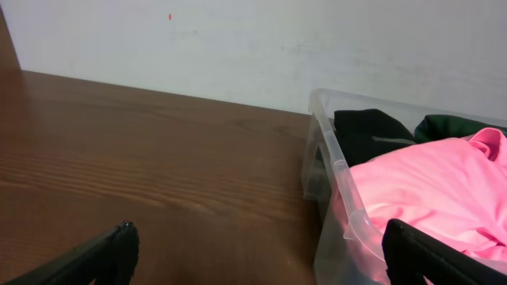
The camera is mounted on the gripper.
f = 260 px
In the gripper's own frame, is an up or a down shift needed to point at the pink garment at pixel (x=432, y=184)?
Down.
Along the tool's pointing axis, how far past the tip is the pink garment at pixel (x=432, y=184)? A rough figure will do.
11 centimeters.
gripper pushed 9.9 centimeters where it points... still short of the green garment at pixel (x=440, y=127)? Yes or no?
Yes.
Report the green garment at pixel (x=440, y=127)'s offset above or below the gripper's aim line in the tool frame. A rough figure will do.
6 centimeters down.
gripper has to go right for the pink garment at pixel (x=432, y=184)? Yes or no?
Yes.
